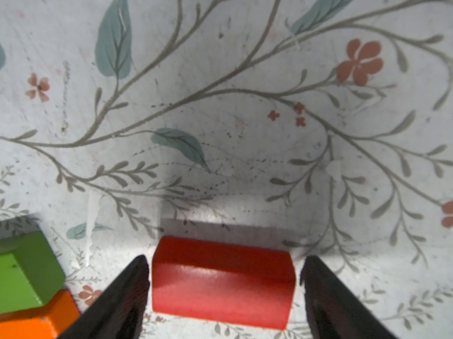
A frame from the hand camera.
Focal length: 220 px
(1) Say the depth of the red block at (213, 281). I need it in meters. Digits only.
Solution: 0.09
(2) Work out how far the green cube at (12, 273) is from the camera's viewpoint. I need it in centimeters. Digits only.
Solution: 10
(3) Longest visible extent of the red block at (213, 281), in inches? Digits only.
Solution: 2
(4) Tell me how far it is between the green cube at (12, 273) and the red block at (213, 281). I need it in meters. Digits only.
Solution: 0.09
